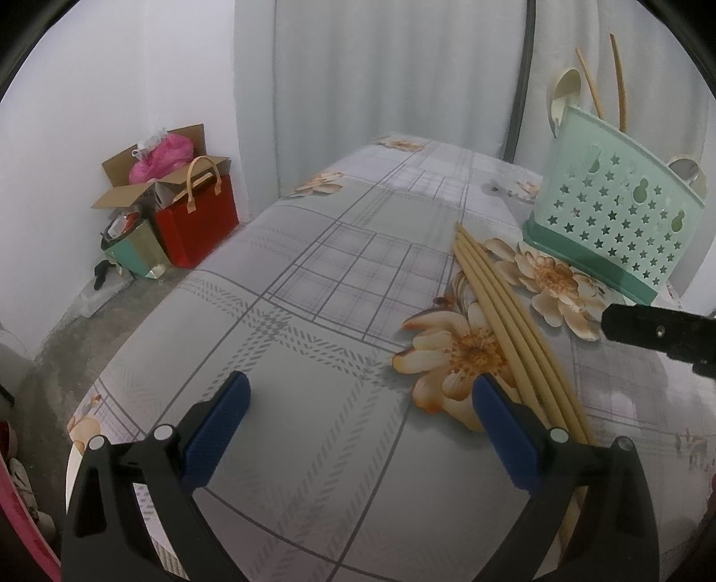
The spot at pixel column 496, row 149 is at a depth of 32.7 inches.
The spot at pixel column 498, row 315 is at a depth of 6.2 inches.
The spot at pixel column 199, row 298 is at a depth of 5.9 inches.
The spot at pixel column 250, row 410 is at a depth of 4.3 inches.
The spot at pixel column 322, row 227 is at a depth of 8.4 inches.
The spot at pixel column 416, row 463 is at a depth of 3.9 inches.
